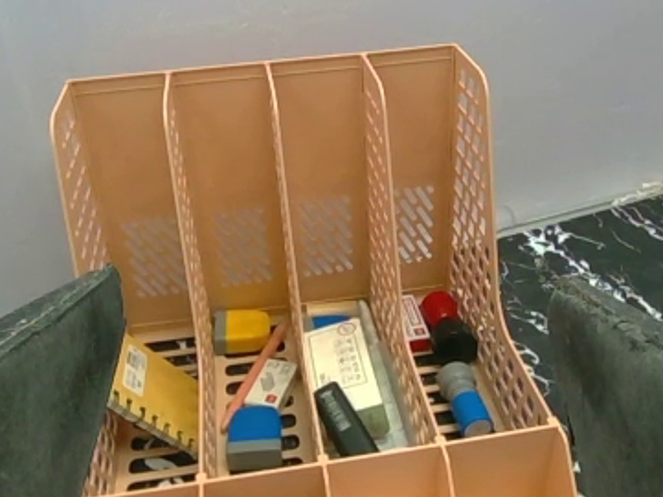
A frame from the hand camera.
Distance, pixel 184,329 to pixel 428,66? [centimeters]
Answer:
roughly 34.3cm
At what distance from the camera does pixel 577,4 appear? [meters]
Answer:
roughly 0.757m
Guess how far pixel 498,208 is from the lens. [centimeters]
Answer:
roughly 86.0cm
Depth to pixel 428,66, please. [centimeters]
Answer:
roughly 60.0cm
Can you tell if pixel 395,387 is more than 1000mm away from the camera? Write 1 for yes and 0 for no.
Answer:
0
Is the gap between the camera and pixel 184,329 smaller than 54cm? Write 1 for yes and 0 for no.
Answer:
0
